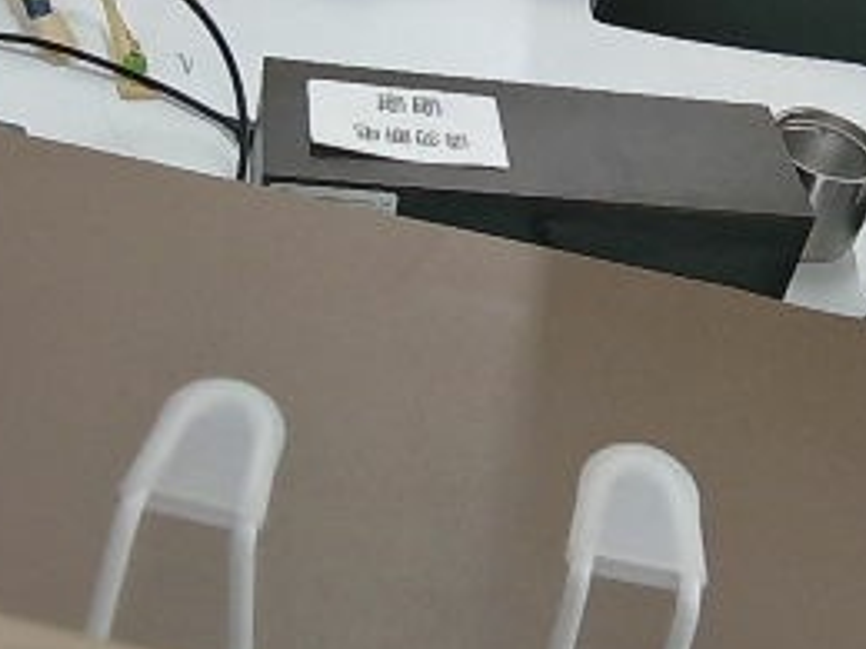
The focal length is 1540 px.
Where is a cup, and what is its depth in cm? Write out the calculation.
Position in the image: (837, 154)
Opposite edges: (825, 112), (852, 246)
Span in the image = sqrt((852 - 825)^2 + (246 - 112)^2) = 137 px
Actual span: about 6.5 cm
Distance = focal length * actual span / span in the image = 1540 * 6.5 / 137 = 73.1 cm
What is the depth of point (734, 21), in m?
0.590
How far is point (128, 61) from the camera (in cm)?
73.2
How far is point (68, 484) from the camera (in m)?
0.407
